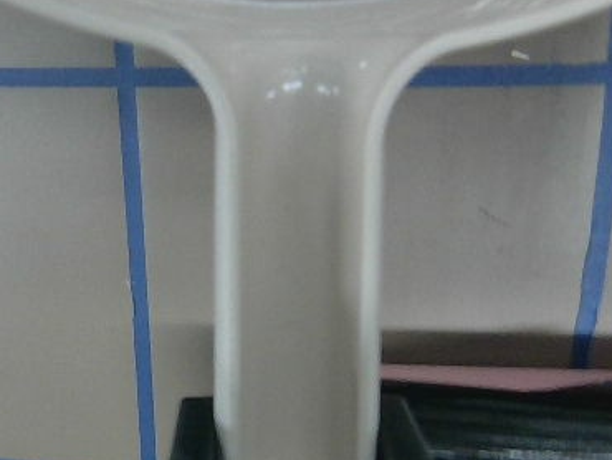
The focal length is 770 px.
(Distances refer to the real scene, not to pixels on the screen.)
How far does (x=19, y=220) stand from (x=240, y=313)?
307mm

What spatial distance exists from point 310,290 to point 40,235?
305mm

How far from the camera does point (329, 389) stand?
14.3 centimetres

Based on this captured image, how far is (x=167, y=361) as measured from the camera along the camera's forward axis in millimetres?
413

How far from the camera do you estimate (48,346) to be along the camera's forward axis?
16.53 inches

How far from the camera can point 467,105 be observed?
0.386 m

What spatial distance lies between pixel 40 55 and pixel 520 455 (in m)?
0.321

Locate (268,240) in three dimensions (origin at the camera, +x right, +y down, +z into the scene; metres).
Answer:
(-0.007, 0.002, 0.143)

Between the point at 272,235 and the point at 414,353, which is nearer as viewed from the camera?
the point at 272,235

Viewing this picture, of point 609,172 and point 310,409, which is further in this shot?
point 609,172

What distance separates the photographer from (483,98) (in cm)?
38.6

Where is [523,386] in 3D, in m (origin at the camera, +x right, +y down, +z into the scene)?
(0.108, 0.078, 0.390)

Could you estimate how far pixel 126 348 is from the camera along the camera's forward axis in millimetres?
415

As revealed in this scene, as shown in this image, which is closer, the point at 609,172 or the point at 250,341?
the point at 250,341

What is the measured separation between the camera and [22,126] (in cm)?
40.4

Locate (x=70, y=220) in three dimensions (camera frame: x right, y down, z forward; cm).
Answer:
(-12.8, -0.5, 40.8)

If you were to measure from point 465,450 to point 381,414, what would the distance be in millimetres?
264

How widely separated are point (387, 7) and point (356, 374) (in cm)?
8.3

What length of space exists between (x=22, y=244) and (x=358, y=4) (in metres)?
0.296

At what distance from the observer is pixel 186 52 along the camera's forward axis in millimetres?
144

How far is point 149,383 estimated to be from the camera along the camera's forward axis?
41.7 cm
